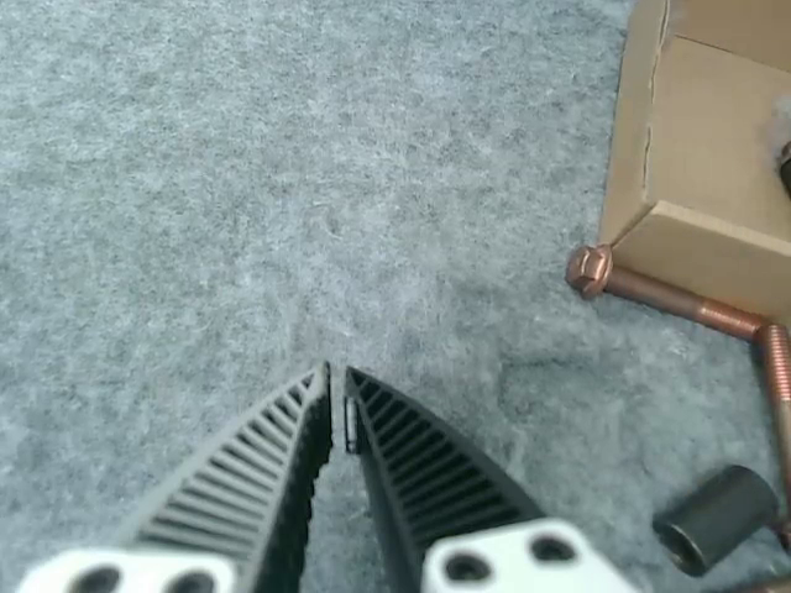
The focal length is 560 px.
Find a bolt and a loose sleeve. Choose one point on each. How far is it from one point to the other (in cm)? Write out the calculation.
Bolt: pixel (668, 297), depth ~ 20.1 cm
Loose sleeve: pixel (716, 530), depth ~ 15.9 cm
Gap across the image ~ 6.7 cm
Depth gap = 20.1 - 15.9 = 4.2 cm
Distance = sqrt(gap across the image**2 + depth gap**2) = sqrt(6.7**2 + 4.2**2) = 7.9 cm
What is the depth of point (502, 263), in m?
0.204
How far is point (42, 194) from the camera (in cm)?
18.8
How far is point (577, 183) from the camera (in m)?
0.225
